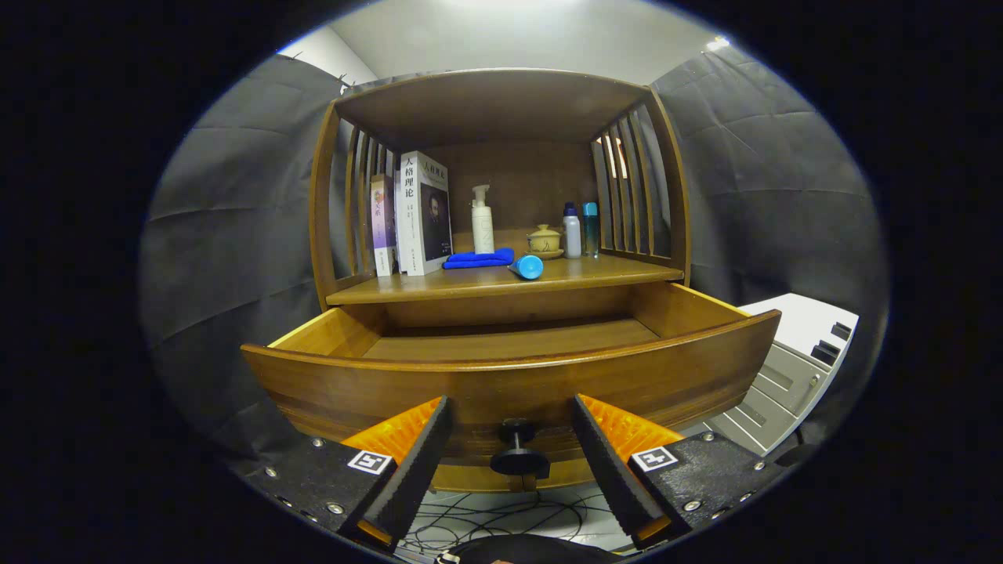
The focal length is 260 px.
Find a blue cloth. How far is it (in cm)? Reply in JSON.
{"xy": [479, 258], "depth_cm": 49.7}
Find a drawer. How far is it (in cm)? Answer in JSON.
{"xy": [509, 368], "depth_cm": 14.1}
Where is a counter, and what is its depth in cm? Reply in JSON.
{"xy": [501, 280], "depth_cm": 34.8}
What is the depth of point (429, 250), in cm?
45.9
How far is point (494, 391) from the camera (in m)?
0.145
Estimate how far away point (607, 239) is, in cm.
60.6
